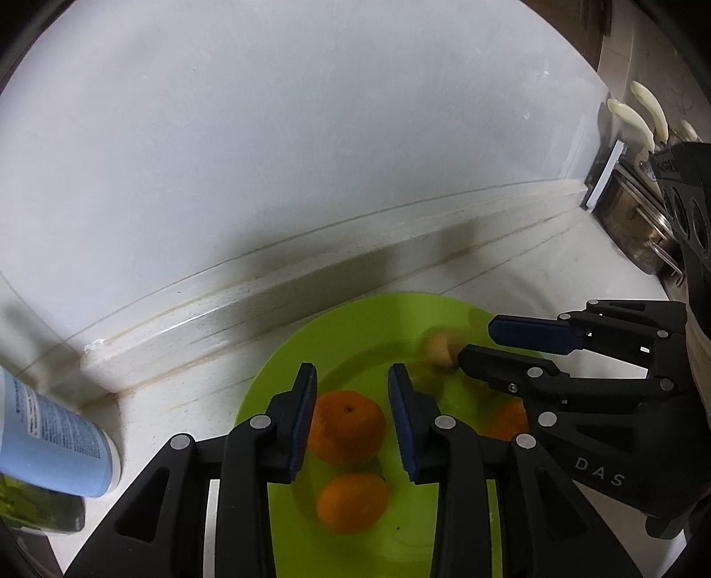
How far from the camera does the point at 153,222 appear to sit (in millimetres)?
105

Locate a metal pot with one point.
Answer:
[631,222]

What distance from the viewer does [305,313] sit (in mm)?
201

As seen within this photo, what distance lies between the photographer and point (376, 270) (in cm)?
20.6

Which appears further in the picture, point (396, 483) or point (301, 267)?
point (301, 267)

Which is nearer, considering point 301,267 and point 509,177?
point 301,267

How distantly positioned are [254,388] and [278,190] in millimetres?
112

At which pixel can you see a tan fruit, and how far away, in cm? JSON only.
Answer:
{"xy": [440, 348], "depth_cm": 17.1}

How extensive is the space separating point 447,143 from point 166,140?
171mm

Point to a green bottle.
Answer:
[40, 507]

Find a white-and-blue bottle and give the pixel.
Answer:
(49,449)

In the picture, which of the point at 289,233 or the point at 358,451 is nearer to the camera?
the point at 358,451

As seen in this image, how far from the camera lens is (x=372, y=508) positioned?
0.10m

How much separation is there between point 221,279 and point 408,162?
0.14 metres

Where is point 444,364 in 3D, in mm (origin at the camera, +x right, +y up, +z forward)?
(60, -41, 169)

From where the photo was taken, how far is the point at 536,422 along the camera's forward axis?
71 millimetres

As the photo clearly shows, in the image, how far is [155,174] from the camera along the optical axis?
9.0cm

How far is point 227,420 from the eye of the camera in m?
0.15

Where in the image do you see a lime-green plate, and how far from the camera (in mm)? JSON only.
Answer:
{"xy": [355, 320], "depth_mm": 181}

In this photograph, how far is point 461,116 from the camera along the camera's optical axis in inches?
5.66

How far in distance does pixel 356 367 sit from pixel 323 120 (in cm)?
14.5

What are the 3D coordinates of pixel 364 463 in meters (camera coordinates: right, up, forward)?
(0.007, -0.094, 0.139)
